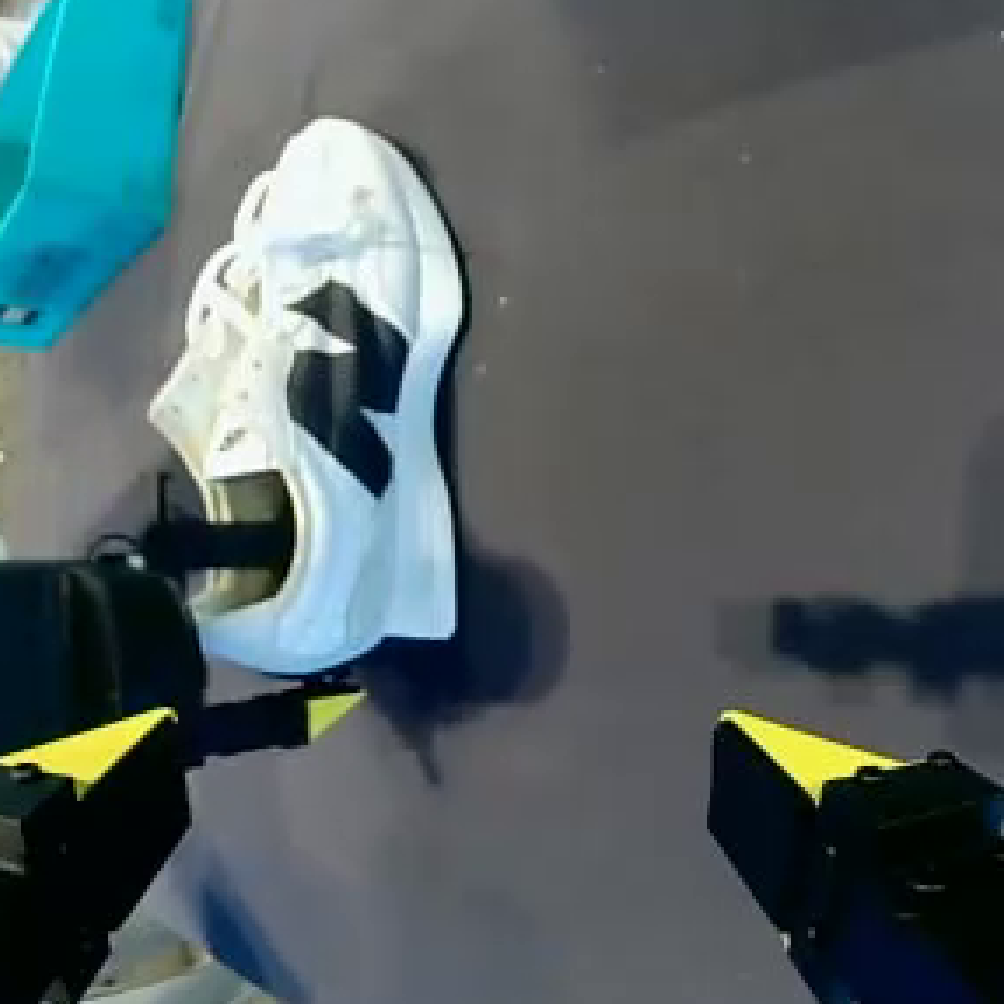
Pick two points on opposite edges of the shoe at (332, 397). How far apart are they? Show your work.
Real span ~ 13.4 cm
Endpoints: (159, 392), (435, 401)
Span in pixels = sqrt((435 - 159)**2 + (401 - 392)**2) = 276 px
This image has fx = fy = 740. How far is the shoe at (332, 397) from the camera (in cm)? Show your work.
Depth = focal length * real span / span in pixels = 740 * 13.4 / 276 = 35.9 cm
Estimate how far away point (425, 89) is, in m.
0.387
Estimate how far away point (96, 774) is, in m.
0.082
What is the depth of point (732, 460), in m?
0.263
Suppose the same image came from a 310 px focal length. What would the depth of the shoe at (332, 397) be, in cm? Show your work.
Depth = focal length * real span / span in pixels = 310 * 13.4 / 276 = 15.1 cm
